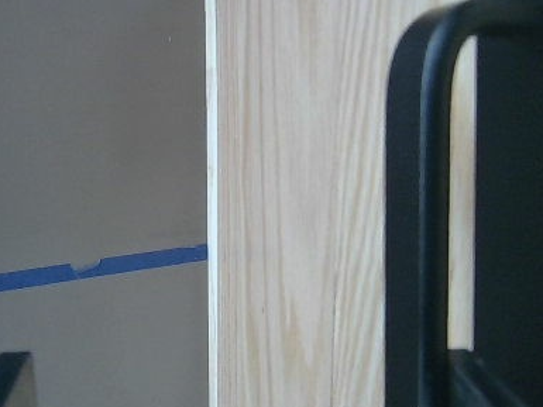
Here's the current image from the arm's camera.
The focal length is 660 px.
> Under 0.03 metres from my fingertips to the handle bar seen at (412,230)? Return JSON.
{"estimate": false}
